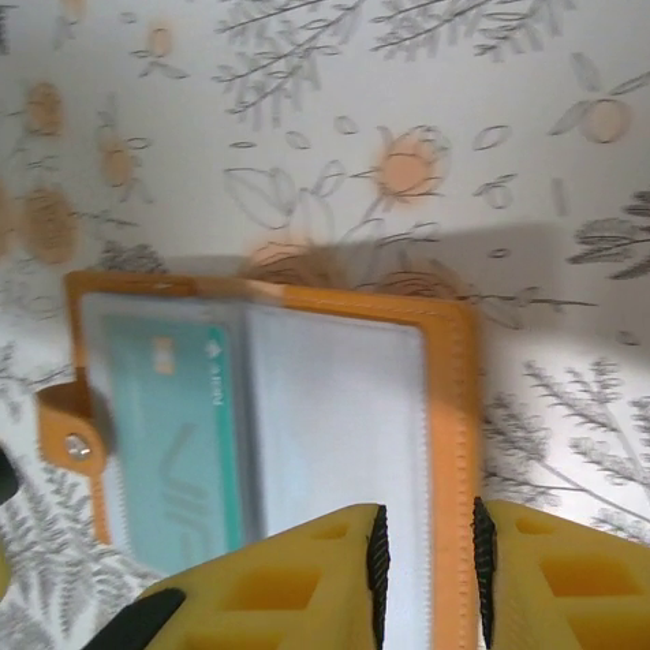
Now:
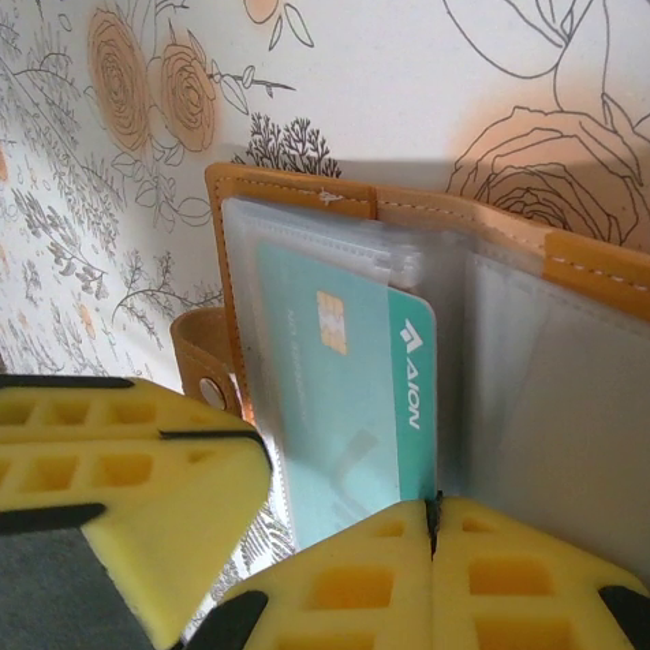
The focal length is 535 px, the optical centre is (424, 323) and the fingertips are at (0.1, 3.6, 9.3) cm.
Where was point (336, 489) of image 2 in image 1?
[165, 479]
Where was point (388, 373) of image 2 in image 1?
[202, 377]
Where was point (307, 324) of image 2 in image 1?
[144, 362]
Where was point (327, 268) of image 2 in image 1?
[159, 321]
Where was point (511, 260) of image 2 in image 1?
[266, 302]
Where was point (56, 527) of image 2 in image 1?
out of view
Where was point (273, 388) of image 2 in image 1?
[117, 417]
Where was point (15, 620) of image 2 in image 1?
out of view
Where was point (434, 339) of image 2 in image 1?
[229, 347]
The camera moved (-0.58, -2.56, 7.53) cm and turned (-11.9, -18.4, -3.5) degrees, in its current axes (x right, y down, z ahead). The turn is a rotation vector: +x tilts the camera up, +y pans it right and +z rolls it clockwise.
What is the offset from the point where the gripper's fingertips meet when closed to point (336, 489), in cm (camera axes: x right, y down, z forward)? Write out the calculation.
Match in image 1: (165, 479)
Lens distortion: small
With the camera's turn undone = (165, 479) rotated by (11.9, 18.4, 3.5) degrees = (355, 345)
Disparity in y = 345 - 489 = -144 px
Pixels from centre = 345 - 323 = 22 px
Depth = (focal length * move down - pixels from centre * move ahead) / disparity = (535 * (-2.56) - 22 * 7.53) / (-144) = (-1369.6 - 165.66) / (-144) = -1535.26 / (-144) = 10.7 cm
Right of the camera = (x - centre x) * depth / focal length = (336 - 424) * 10.7 / 535 = -1.8 cm
Down from the camera = (y - centre y) * depth / focal length = (489 - 323) * 10.7 / 535 = 3.3 cm
Offset = (right, down, depth) - fingertips = (-1.8, 3.3, 10.7) - (0.1, 3.6, 9.3) = (-1.9, -0.3, 1.4) cm
Between the fingers? maybe
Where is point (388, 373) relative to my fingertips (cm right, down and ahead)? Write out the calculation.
Match in image 1: (202, 377)
Lens distortion: small
With the camera's turn undone = (202, 377) rotated by (11.9, 18.4, 3.5) degrees = (386, 257)
Disparity in y = 257 - 373 = -116 px
Pixels from centre = 257 - 323 = -66 px
Depth = (focal length * move down - pixels from centre * move ahead) / disparity = (535 * (-2.56) - (-66) * 7.53) / (-116) = (-1369.6 - (-496.98)) / (-116) = -872.62 / (-116) = 7.5 cm
Right of the camera = (x - centre x) * depth / focal length = (388 - 424) * 7.5 / 535 = -0.5 cm
Down from the camera = (y - centre y) * depth / focal length = (373 - 323) * 7.5 / 535 = 0.7 cm
Offset = (right, down, depth) - fingertips = (-0.5, 0.7, 7.5) - (0.1, 3.6, 9.3) = (-0.6, -2.9, -1.8) cm
Between the fingers? no
